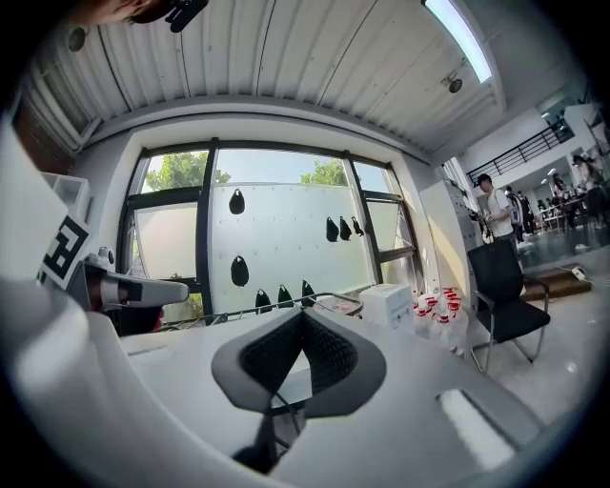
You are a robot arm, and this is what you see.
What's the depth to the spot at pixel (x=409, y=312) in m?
Approximately 0.84 m
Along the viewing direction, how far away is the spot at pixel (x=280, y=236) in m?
Approximately 1.34 m
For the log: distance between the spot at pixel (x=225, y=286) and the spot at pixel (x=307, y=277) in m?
Approximately 0.73 m
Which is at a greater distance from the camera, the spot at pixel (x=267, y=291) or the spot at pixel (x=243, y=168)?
The spot at pixel (x=243, y=168)
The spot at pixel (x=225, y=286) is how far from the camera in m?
Approximately 1.10 m
